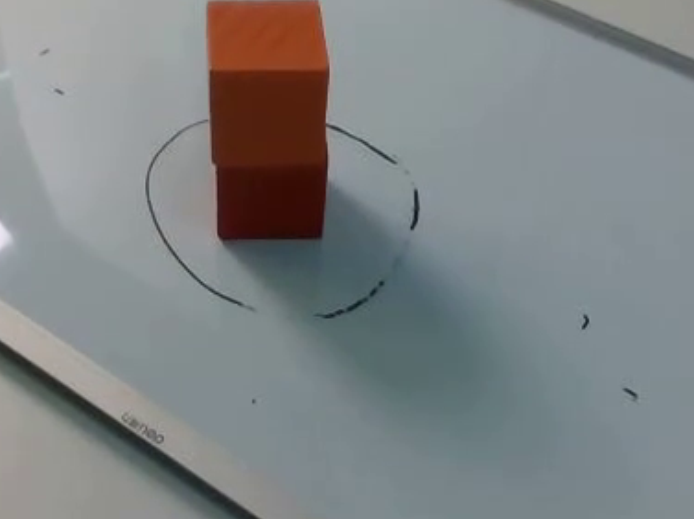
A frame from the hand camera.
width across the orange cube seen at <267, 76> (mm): 48
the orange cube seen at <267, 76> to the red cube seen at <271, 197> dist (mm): 68
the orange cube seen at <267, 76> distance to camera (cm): 45.6
